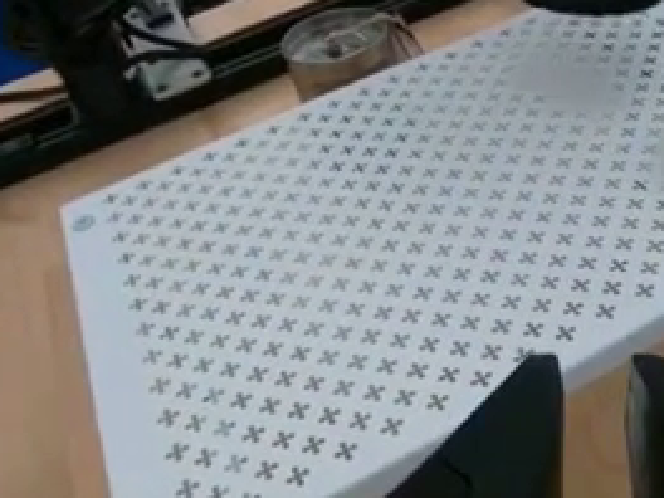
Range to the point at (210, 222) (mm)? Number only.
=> 367
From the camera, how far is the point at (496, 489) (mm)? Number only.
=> 66
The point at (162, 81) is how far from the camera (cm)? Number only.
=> 73.0
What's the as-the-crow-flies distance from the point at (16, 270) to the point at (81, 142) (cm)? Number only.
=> 13.5
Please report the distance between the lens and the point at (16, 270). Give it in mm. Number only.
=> 632
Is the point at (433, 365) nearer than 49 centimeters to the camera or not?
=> Yes.
